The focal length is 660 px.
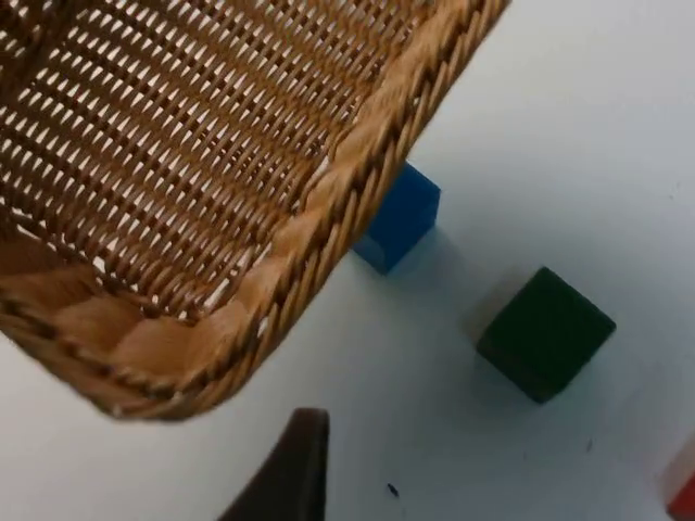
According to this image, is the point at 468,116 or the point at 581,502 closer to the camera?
the point at 581,502

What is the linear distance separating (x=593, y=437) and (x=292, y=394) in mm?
173

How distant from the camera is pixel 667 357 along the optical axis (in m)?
0.388

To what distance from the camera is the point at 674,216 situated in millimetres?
416

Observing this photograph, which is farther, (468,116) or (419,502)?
(468,116)

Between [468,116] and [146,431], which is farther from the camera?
[468,116]

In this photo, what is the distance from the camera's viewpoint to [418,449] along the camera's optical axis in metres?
0.378

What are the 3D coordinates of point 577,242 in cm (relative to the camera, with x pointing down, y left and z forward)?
(-2.3, -14.3, 41.3)

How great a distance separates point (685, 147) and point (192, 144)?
315 mm

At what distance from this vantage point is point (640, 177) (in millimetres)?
425

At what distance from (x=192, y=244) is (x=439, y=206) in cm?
18.6

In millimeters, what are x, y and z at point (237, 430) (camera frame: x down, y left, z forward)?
(88, 64, 387)

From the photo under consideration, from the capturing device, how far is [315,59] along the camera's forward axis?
12.51 inches

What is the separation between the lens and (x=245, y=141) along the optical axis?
309 mm

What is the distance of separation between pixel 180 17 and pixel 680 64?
333 mm

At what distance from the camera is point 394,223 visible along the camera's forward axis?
1.212 ft

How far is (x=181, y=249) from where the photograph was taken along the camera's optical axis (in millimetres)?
296

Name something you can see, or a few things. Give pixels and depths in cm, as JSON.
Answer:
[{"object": "blue cube", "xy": [400, 214], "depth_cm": 37.0}]
